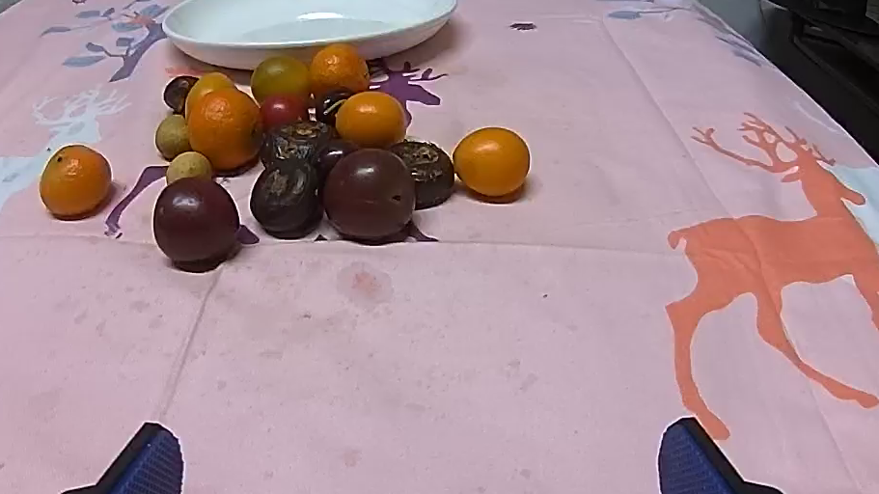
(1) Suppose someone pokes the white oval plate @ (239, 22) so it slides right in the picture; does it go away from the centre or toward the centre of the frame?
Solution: Toward the centre
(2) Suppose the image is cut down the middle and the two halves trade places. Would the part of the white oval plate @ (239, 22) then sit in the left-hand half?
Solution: No
